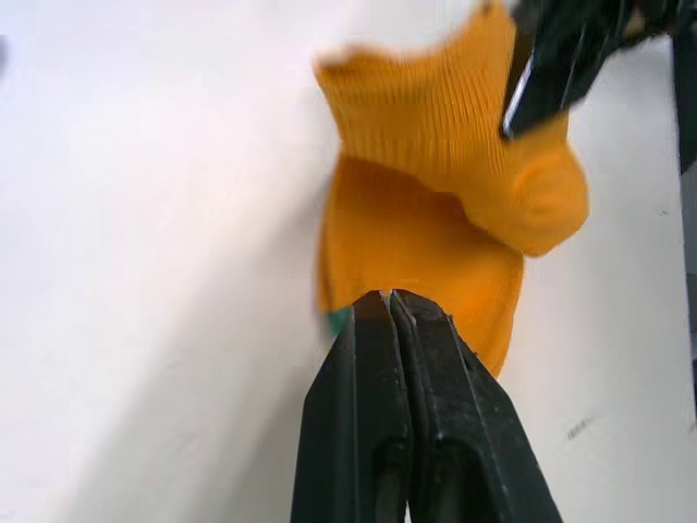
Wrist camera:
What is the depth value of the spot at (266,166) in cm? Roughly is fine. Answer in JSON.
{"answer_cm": 20}
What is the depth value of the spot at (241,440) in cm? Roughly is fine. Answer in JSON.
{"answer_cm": 13}
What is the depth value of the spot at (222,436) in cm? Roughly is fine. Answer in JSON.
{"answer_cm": 13}
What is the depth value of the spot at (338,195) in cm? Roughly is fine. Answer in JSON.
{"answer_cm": 17}
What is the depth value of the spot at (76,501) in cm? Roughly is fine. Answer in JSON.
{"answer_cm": 12}
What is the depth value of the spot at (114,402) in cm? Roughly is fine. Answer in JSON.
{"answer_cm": 14}
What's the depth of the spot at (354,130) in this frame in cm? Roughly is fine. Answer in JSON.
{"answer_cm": 12}
